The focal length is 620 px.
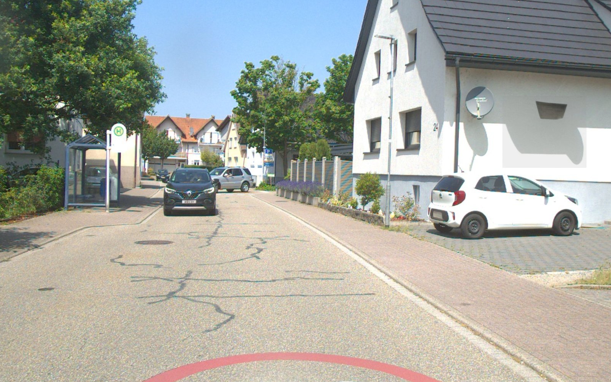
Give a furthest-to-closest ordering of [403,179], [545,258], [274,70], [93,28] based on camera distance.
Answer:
[274,70], [93,28], [403,179], [545,258]

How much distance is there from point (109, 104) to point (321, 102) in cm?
3364

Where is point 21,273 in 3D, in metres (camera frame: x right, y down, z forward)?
(-4.23, 1.17, 9.17)

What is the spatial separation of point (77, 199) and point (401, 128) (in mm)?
12004

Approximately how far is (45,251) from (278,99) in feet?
128

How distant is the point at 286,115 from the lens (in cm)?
4919

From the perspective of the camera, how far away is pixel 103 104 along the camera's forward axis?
77.6 feet

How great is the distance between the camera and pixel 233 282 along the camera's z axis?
859 cm

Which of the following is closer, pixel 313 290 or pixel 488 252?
pixel 313 290

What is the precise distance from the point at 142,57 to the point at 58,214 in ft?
31.6

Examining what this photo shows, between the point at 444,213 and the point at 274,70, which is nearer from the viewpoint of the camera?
the point at 444,213

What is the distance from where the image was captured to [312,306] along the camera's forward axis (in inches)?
280

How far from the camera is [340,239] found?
13.8 meters

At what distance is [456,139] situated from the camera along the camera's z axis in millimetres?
17168

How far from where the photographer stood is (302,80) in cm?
5133

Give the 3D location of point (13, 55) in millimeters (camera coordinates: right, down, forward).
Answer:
(-10270, -4535, 21503)

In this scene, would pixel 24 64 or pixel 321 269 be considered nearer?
pixel 321 269

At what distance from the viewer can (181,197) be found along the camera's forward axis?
21.4 metres

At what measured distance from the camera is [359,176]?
25207mm

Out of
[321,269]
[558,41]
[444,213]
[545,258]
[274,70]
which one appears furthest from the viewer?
[274,70]

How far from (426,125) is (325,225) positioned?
4268 mm

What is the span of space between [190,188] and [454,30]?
10.2 metres

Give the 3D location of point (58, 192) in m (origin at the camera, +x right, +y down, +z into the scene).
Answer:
(-8.79, 0.06, 21.86)
